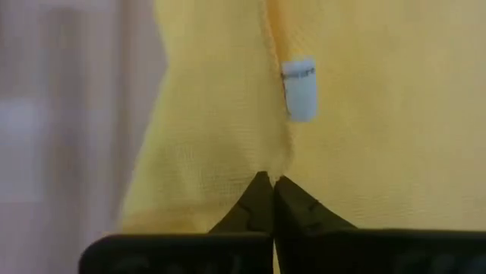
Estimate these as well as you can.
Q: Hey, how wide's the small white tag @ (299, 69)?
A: 1.5 centimeters.
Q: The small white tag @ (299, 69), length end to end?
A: 3.1 centimeters.
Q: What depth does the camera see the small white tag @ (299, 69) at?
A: 12.5 centimeters.
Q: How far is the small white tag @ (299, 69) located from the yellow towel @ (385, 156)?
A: 6.2 centimeters.
